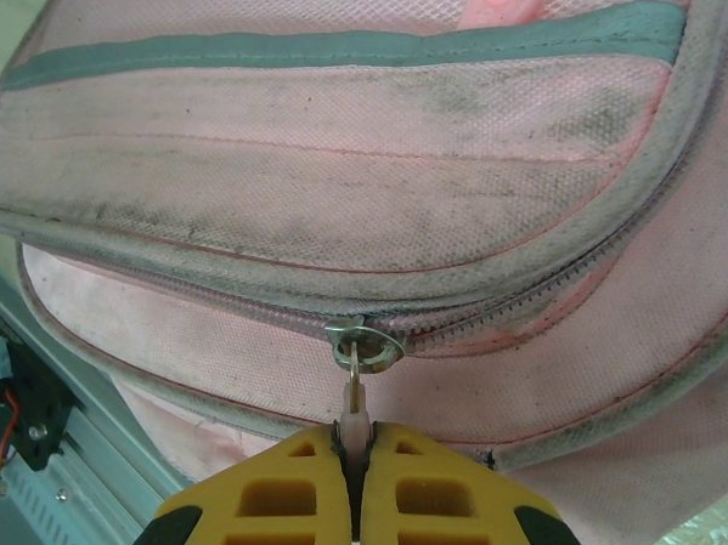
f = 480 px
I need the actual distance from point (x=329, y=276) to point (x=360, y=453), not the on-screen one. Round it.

3 cm

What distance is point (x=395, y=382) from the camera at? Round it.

10 cm

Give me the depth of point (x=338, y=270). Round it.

9 cm

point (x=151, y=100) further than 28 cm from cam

Nope

